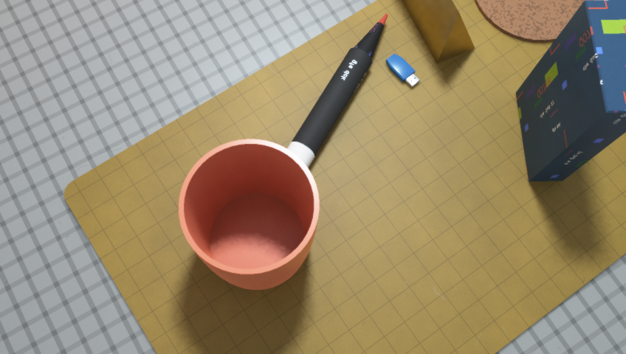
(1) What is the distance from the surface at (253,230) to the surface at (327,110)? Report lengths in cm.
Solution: 9.4 cm.
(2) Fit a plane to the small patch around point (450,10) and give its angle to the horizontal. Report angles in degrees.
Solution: 90 deg.
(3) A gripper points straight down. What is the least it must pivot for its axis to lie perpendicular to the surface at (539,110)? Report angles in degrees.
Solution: 90 deg.
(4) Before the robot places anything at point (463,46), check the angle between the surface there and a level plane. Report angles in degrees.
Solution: 90 deg.
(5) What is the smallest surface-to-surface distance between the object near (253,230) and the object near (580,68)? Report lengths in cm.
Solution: 15.0 cm.
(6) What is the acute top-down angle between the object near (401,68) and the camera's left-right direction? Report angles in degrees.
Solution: 49 deg.
